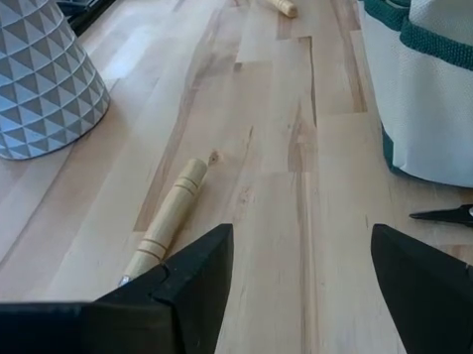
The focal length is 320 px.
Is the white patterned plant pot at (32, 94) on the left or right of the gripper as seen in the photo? Left.
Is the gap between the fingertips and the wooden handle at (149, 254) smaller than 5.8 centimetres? Nope.
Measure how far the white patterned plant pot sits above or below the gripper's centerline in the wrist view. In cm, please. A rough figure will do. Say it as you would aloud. Three centimetres up.
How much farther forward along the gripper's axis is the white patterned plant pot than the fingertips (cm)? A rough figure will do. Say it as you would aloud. Eighteen centimetres.
